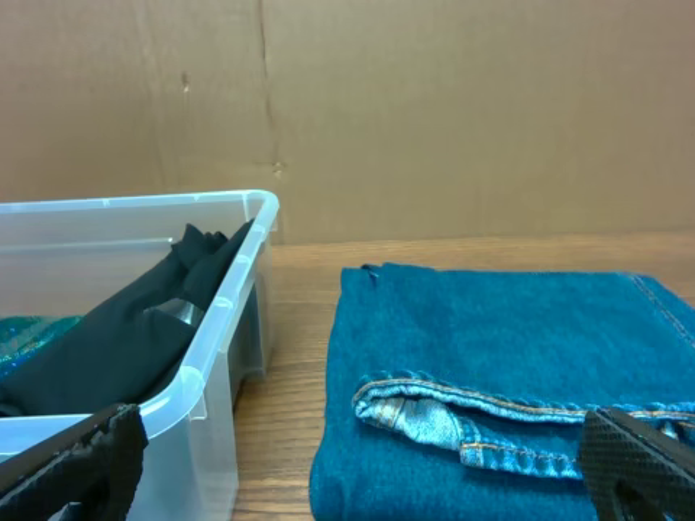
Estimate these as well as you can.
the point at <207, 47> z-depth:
554 mm.
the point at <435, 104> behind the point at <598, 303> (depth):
179 mm.
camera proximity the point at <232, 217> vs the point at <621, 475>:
The point at <621, 475>.
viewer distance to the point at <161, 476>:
202 mm.
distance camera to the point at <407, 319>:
341 mm.
